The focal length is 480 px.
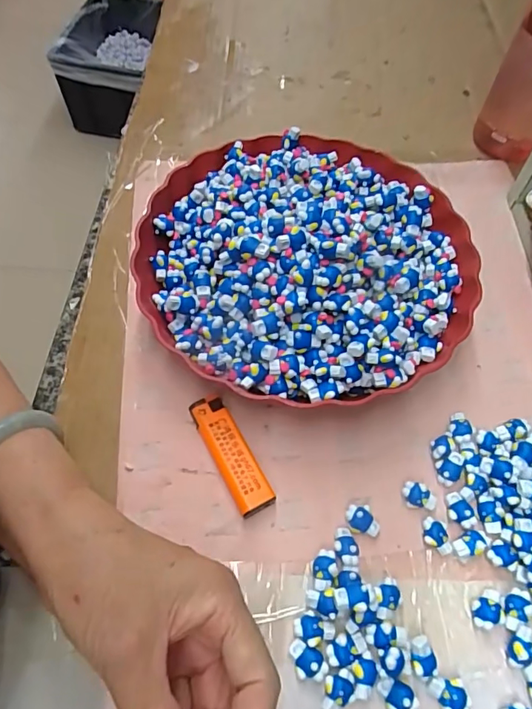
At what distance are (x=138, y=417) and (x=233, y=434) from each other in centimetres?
6.9

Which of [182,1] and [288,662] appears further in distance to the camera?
[182,1]

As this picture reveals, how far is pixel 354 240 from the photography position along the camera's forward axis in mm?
318

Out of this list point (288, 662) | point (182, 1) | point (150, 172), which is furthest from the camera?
point (182, 1)

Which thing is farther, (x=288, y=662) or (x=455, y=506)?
(x=455, y=506)

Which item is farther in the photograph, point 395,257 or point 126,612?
point 395,257

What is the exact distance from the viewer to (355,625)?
264mm

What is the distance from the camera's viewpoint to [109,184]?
0.453 meters

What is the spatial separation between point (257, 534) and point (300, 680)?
0.252 ft

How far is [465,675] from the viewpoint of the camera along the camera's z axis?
0.859 ft

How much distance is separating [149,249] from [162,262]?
1.4 centimetres

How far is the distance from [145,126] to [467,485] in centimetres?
45.3

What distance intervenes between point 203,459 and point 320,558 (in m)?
0.094

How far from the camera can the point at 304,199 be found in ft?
1.180

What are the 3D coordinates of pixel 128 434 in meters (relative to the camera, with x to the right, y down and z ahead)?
(-0.092, 0.053, 0.321)

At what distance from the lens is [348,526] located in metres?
0.294

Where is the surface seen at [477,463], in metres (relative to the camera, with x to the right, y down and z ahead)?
(0.136, 0.070, 0.309)

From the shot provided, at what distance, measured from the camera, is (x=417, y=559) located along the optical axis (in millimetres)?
290

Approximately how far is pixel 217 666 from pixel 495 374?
0.881 ft

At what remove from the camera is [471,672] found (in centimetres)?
26.2

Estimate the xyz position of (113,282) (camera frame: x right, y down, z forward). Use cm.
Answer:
(-12.3, -5.8, 38.7)

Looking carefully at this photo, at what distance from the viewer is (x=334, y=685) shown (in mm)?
248

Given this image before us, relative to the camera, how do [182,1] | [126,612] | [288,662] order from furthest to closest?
[182,1] → [288,662] → [126,612]
